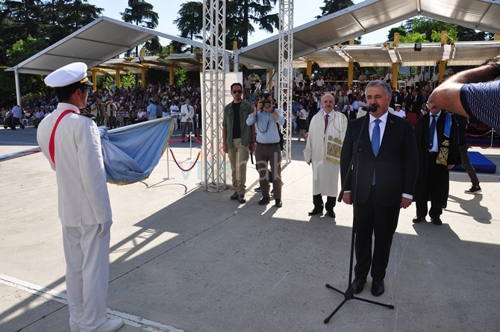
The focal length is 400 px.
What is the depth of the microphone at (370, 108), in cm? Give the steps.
Opposite edges: (361, 109), (378, 105)
Actual size across the view ≈ 14.1 cm
Size in the image = √((378 − 361)² + (109 − 105)²) = 17 px
Distance from the camera = focal length × actual size ÷ size in the image = 400 × 14.1 ÷ 17 = 331.8 cm
